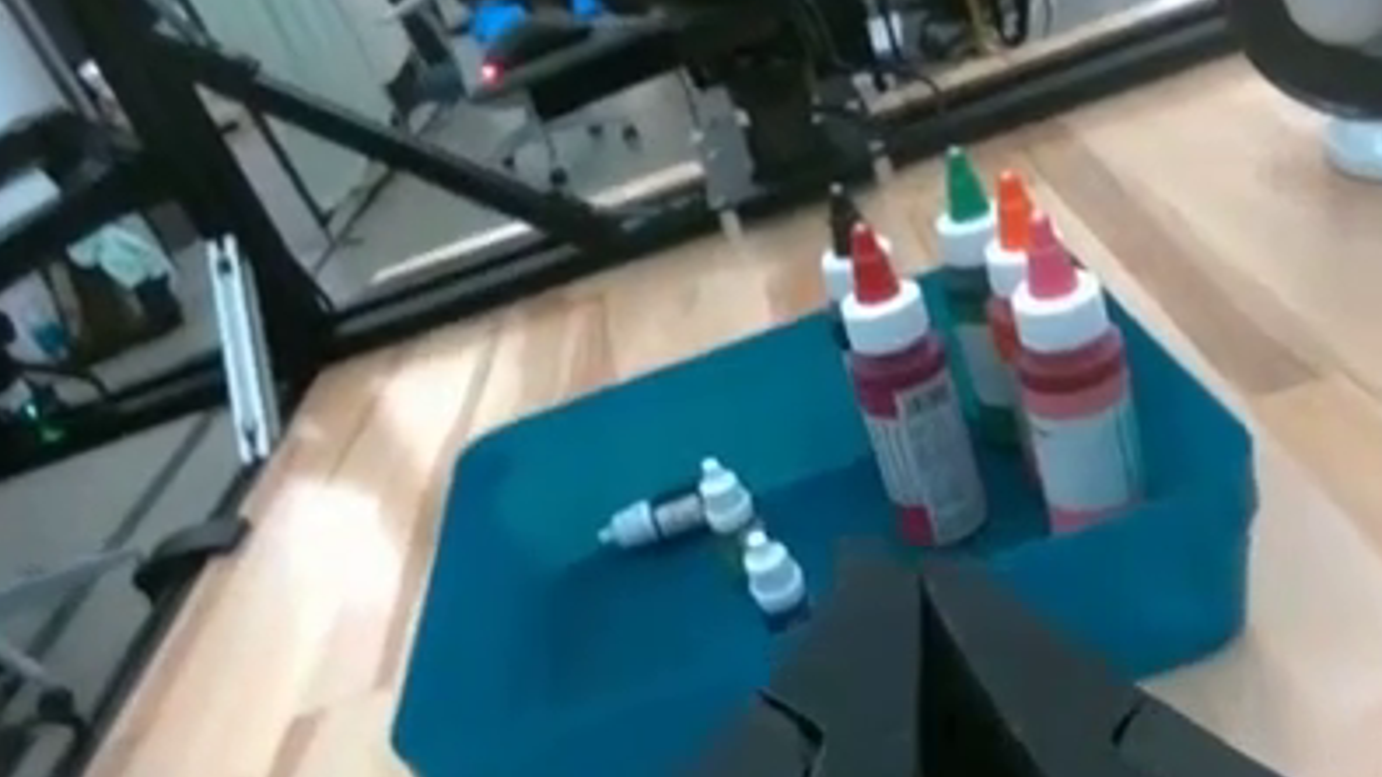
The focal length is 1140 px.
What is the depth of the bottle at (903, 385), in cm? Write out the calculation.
True span ~ 3.3 cm
Edges: (857, 399), (951, 371)
Span in pixels = sqrt((951 - 857)**2 + (399 - 371)**2) = 98 px
Depth = focal length * true span / span in pixels = 1140 * 3.3 / 98 = 38.4 cm
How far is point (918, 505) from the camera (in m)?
0.404
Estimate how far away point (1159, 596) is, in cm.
31.7
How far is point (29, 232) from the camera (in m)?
0.749
